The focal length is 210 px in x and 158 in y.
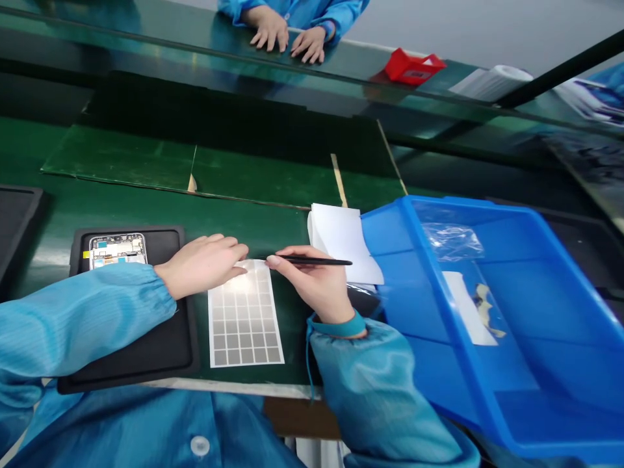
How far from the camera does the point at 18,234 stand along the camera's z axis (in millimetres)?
127

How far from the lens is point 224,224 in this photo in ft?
1.094

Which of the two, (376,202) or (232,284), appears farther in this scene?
(376,202)

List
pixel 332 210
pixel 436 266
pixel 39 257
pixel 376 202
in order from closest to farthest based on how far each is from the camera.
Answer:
pixel 39 257
pixel 436 266
pixel 332 210
pixel 376 202

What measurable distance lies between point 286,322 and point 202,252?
19.2 centimetres

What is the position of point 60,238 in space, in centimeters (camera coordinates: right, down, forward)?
(-32.9, 1.3, 17.0)

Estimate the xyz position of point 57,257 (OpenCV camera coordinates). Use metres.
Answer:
(-0.327, 0.047, 0.165)

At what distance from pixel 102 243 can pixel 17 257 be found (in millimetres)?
111

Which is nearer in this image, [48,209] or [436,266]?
[48,209]

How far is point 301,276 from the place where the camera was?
0.299 meters

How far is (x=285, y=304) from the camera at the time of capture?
33.6cm

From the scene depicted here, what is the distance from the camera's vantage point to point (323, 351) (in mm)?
302

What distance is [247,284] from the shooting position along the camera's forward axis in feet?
1.039

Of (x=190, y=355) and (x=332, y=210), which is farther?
(x=332, y=210)

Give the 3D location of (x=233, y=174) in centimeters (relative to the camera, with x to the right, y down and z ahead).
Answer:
(-13.0, -14.7, 37.0)

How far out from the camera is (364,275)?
441 mm

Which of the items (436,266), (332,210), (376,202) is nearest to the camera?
(436,266)

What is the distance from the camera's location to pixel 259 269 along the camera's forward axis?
1.090 ft

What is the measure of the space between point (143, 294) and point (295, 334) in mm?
244

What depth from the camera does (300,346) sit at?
329mm

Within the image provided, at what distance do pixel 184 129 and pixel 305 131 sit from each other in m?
0.276

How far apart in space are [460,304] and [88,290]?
567 mm

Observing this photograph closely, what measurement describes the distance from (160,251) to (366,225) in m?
0.369
